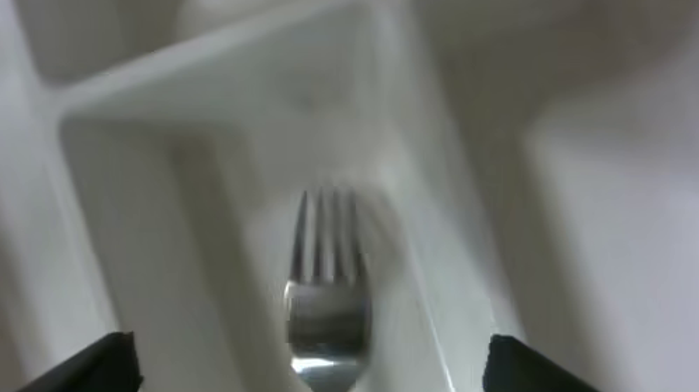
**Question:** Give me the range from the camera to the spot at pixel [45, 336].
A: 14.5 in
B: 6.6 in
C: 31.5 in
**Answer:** B: 6.6 in

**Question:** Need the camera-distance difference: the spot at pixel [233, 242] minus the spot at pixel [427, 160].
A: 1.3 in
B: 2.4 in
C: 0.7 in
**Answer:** A: 1.3 in

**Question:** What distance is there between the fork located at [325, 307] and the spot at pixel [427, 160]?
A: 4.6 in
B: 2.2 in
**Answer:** B: 2.2 in

